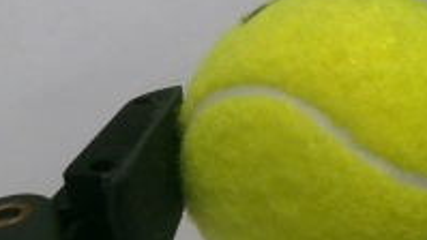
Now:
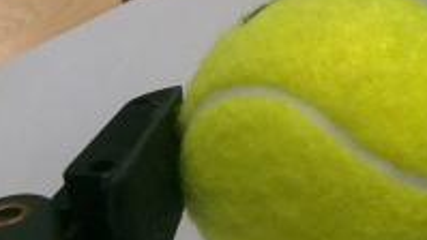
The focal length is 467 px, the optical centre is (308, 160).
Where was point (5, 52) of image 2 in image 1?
out of view
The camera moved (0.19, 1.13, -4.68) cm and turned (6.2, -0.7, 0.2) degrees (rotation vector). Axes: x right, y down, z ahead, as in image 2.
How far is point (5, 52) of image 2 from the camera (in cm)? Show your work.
Same point in image 1: out of view, so can't triangulate
Depth by eye ≈ 32.1 cm
